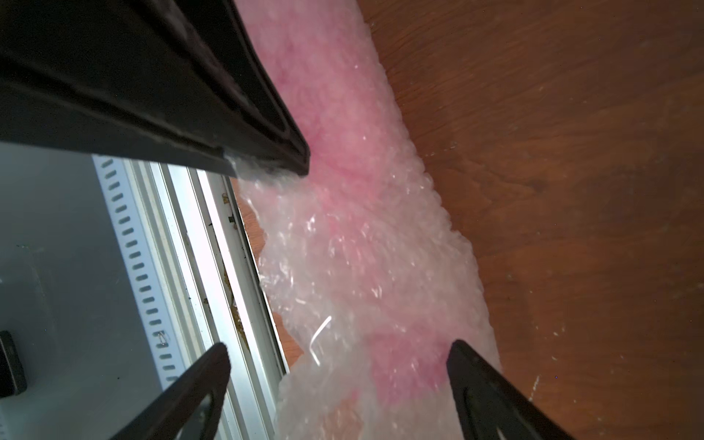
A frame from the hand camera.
distance from camera to the point at column 428, row 40: 14.5 cm
the point at column 500, row 190 depth estimate: 14.5 cm
farther item, the point at column 531, row 180 vs the point at column 269, row 237: the point at column 531, row 180
the point at column 506, row 407 observed depth: 6.1 cm
